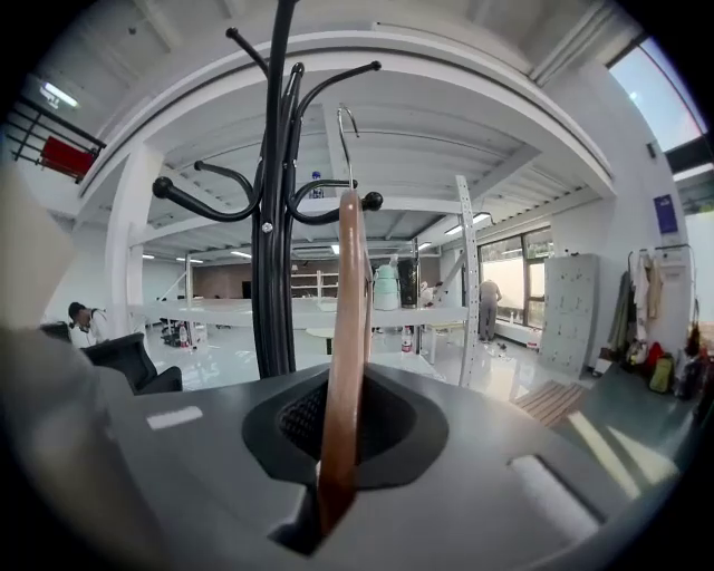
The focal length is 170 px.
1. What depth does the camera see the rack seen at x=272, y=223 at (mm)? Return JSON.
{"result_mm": 177}
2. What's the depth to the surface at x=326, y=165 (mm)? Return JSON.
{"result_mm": 1660}
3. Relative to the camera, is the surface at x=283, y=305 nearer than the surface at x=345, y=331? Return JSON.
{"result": false}
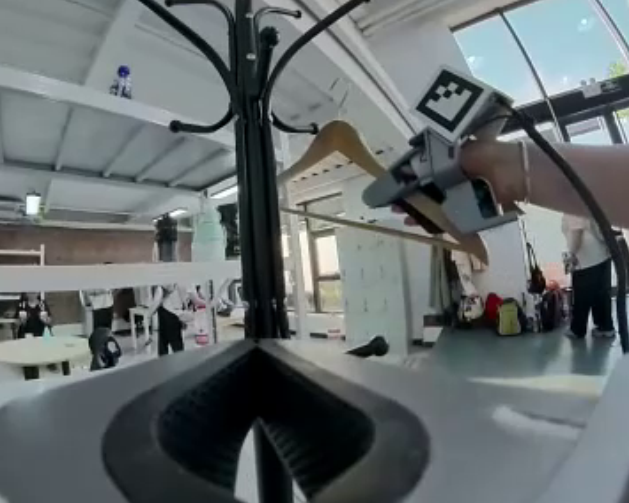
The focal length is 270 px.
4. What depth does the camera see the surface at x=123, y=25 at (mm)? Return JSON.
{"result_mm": 809}
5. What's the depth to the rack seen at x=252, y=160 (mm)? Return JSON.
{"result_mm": 305}
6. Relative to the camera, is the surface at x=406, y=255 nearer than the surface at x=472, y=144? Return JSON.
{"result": false}
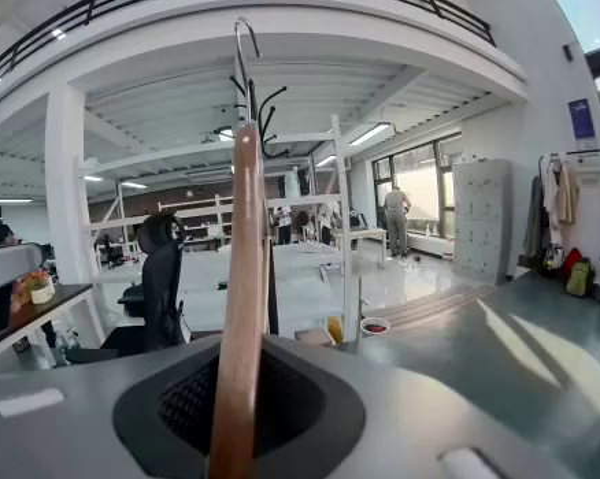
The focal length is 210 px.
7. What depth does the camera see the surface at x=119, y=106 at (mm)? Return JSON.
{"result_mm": 1586}
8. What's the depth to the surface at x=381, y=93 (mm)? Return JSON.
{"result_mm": 2447}
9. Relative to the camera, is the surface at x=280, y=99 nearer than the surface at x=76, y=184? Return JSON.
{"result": false}
